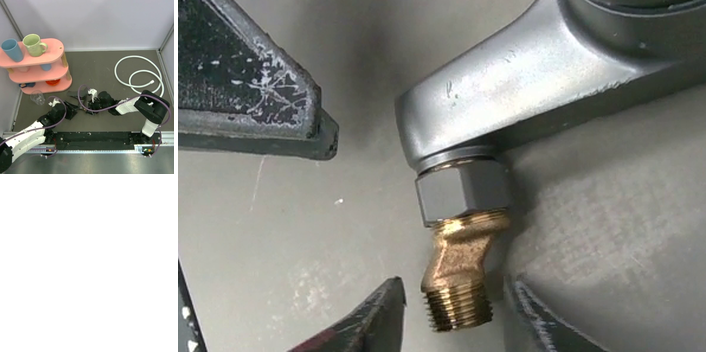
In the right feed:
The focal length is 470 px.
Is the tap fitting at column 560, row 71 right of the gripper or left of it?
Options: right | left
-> right
